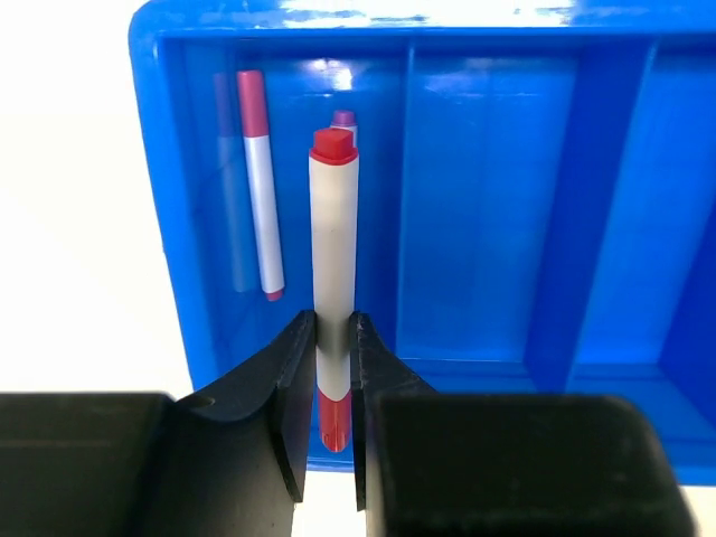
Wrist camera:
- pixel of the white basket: Not in frame
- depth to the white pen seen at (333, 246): 12 centimeters
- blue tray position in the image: (179, 246)
